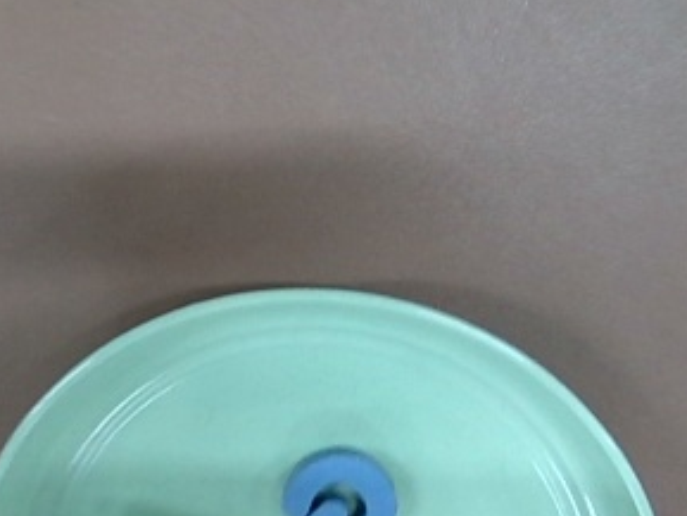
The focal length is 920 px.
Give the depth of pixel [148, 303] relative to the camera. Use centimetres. 26.1 centimetres
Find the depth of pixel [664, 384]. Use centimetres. 26.2 centimetres
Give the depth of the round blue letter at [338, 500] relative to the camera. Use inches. 10.2 inches
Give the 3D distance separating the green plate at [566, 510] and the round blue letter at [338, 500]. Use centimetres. 6.5 centimetres
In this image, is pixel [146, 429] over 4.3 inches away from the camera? Yes
